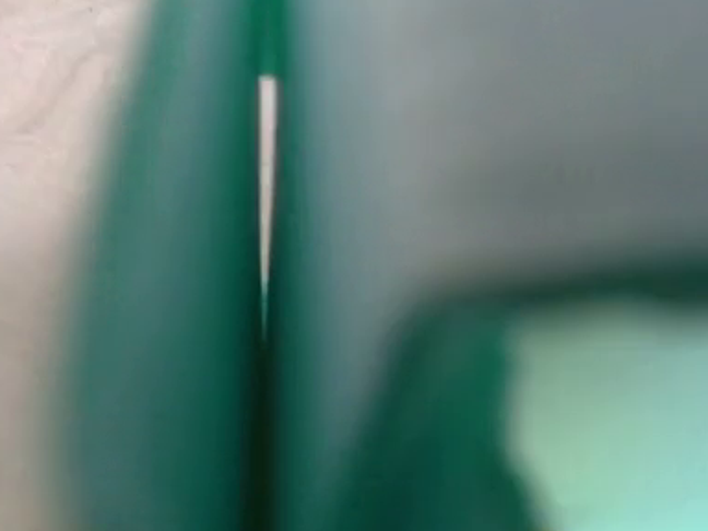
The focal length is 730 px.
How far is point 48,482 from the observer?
0.112 metres

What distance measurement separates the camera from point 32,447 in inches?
4.54

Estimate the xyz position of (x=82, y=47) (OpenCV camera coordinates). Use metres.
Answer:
(-0.071, -0.057, 0.186)

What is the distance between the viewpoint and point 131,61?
0.604 feet

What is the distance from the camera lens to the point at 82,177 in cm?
15.6

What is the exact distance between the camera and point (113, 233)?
0.482ft

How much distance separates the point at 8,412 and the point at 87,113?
80 millimetres

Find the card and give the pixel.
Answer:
(292, 384)

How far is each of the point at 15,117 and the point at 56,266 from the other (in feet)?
0.160

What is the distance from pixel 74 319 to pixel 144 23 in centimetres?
10.0

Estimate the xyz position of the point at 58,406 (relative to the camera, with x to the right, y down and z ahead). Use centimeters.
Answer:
(-5.0, 2.4, 12.0)

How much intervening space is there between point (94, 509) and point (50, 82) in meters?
0.112

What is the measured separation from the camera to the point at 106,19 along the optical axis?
195mm

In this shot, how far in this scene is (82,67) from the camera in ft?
0.593

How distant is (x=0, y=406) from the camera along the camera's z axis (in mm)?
119
